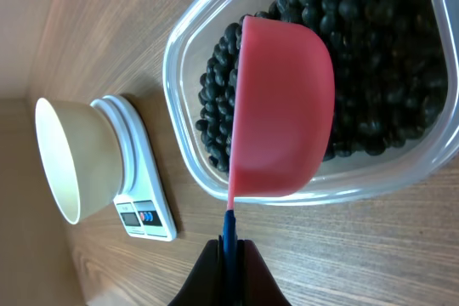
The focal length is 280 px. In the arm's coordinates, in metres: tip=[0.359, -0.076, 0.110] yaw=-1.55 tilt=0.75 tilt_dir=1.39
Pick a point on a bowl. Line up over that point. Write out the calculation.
Bowl: at (354, 178)
Where the gripper would land: (307, 201)
Error right in the picture ≈ 0.020 m
Error up in the picture ≈ 0.018 m
Picture right, in the arm's axes = (cos(yaw), sin(yaw)) = (cos(-1.55), sin(-1.55)) = (0.021, -1.000)
Picture up, in the arm's axes = (-sin(yaw), cos(yaw)) = (1.000, 0.021)
Move = error right × picture right + error up × picture up = 0.020 × (0.021, -1.000) + 0.018 × (1.000, 0.021) = (0.018, -0.020) m
New position = tip + move = (0.359, -0.076) + (0.018, -0.020) = (0.377, -0.096) m
Distance to move = √(0.018² + (-0.020)²) = 0.027 m
Lined up before the move (within 0.02 m)? 0.027 ≥ 0.02, so no
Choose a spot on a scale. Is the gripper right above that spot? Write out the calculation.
Scale: at (143, 209)
Where the gripper would land: (307, 201)
Error right in the picture ≈ -0.276 m
Error up in the picture ≈ -0.130 m
Picture right, in the arm's axes = (cos(yaw), sin(yaw)) = (cos(-1.55), sin(-1.55)) = (0.021, -1.000)
Picture up, in the arm's axes = (-sin(yaw), cos(yaw)) = (1.000, 0.021)
Move = error right × picture right + error up × picture up = -0.276 × (0.021, -1.000) + (-0.130) × (1.000, 0.021) = (-0.136, 0.273) m
New position = tip + move = (0.359, -0.076) + (-0.136, 0.273) = (0.223, 0.197) m
Distance to move = √((-0.136)² + 0.273²) = 0.305 m
Lined up (within 0.02 m)? 0.305 ≥ 0.02, so no
